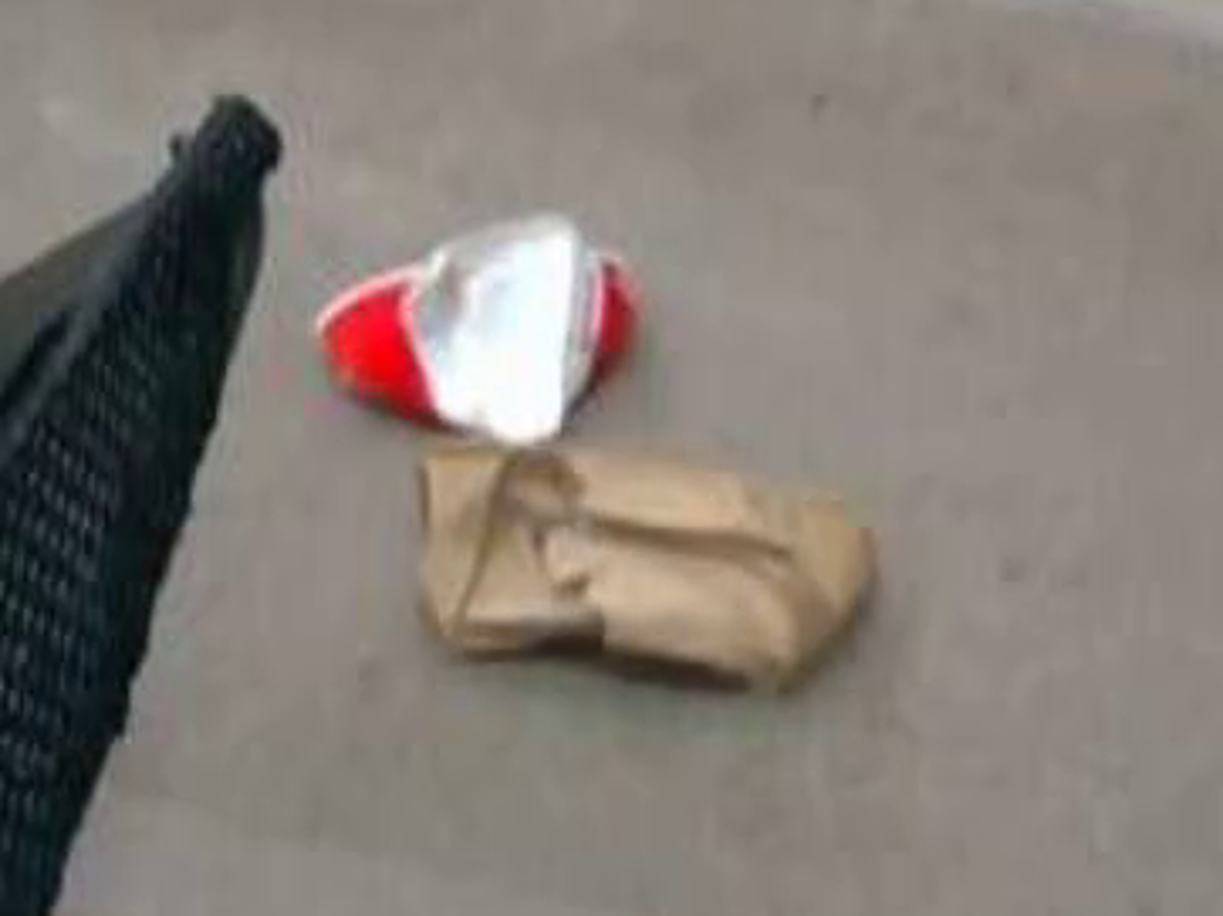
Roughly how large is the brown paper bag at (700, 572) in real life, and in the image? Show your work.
Real size ≈ 19.1 cm
Opposite edges: (424, 537), (866, 593)
Apparent size = √((866 − 424)² + (593 − 537)²) = 446 px
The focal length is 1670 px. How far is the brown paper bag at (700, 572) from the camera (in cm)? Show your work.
Distance from the camera = focal length × real size / apparent size = 1670 × 19.1 / 446 = 71.5 cm
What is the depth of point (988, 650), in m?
0.748
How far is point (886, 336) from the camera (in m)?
0.937
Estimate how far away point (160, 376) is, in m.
0.107
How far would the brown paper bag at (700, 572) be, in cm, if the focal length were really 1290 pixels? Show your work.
Distance from the camera = focal length × real size / apparent size = 1290 × 19.1 / 446 = 55.2 cm
